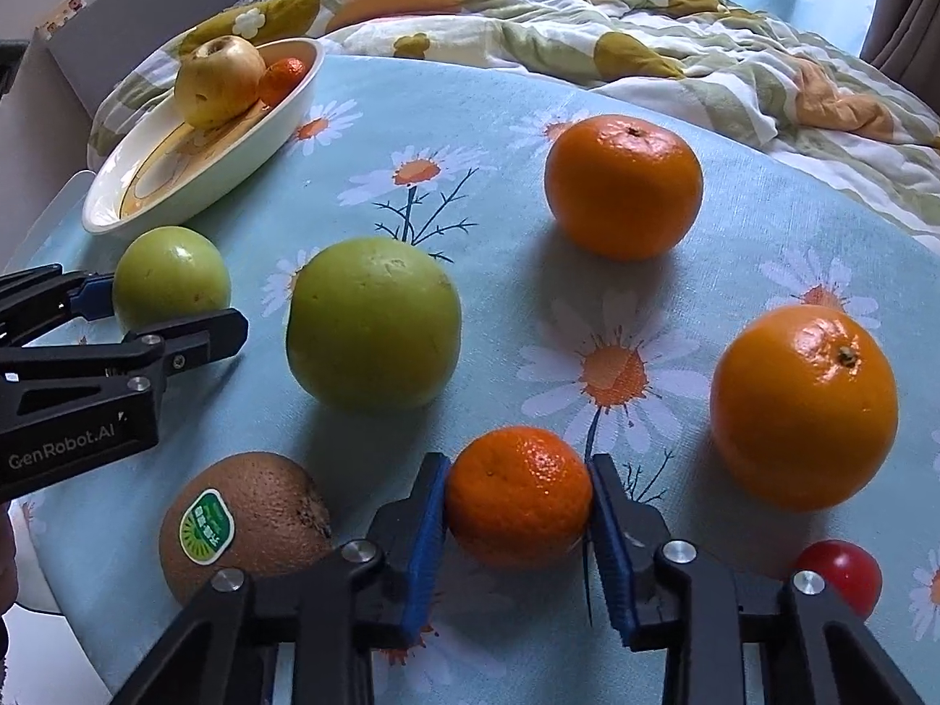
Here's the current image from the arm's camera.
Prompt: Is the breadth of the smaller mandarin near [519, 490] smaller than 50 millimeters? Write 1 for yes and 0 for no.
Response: 1

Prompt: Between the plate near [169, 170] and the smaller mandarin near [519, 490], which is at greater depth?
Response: plate

